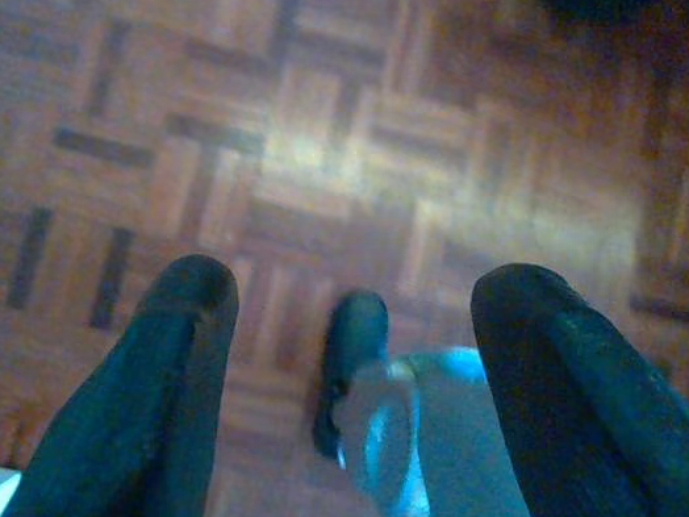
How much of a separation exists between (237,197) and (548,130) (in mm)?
412

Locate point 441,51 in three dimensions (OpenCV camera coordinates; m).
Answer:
(0.124, -0.267, 0.693)

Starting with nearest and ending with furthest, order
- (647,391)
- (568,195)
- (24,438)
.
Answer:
(647,391)
(24,438)
(568,195)

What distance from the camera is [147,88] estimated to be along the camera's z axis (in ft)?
2.11

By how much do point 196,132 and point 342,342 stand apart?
0.31m

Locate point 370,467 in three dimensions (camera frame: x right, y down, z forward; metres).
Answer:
(0.015, 0.125, 0.317)

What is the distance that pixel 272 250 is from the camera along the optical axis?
64.9cm

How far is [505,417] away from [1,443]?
0.69 m

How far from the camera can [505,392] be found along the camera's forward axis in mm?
91

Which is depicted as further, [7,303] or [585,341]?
[7,303]

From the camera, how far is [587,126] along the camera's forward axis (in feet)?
2.33

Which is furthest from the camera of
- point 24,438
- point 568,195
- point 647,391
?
point 568,195

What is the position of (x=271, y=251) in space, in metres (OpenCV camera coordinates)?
(-0.091, -0.008, 0.648)

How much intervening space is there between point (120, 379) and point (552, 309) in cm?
6.0

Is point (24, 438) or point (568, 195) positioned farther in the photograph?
point (568, 195)

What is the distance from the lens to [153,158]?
2.092ft

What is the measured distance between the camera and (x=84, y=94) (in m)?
0.63

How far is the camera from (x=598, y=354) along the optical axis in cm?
6.9

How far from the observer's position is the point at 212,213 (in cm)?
64.3

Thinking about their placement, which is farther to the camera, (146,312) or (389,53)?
(389,53)

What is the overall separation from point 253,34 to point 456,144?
293 millimetres

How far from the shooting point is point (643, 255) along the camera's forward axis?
708 mm

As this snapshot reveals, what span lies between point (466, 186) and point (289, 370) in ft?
1.05
